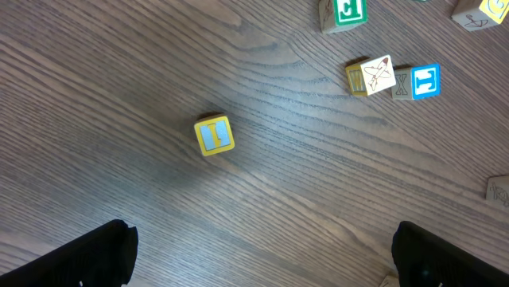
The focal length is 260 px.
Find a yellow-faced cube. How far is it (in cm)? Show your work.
Position in the image: (212, 130)
Opposite edges: (209, 117), (219, 152)
Apparent size = sqrt((219 - 209)**2 + (152 - 117)**2) = 36 px
Real size ~ 3.1 cm
Distance from the camera = focal length * real size / apparent size = 260 * 3.1 / 36 = 22.4 cm
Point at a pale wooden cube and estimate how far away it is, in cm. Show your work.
Position in the image: (497, 190)
Opposite edges: (497, 177), (497, 206)
Apparent size = 206 - 177 = 29 px
Real size ~ 3.4 cm
Distance from the camera = focal length * real size / apparent size = 260 * 3.4 / 29 = 30.5 cm
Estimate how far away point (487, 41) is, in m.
0.280
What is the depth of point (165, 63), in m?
0.236
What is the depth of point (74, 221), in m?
0.251
